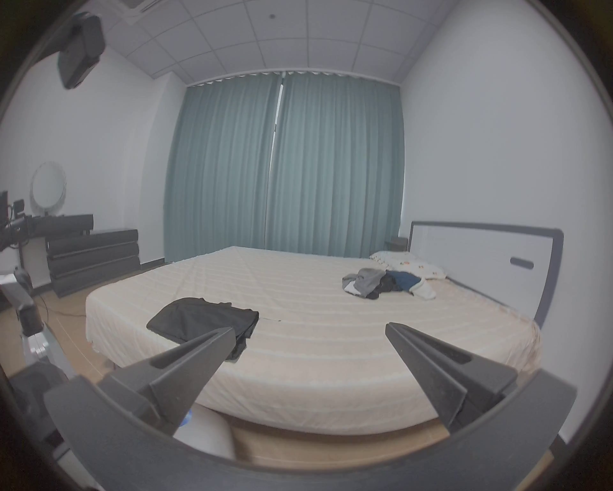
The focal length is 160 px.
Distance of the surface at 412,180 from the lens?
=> 1644 millimeters.
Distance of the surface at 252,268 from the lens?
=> 1045 millimeters.
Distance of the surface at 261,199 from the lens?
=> 1917 millimeters.
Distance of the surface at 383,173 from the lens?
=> 1833 millimeters.
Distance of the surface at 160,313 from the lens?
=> 400 millimeters.
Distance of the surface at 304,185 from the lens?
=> 1883 millimeters.
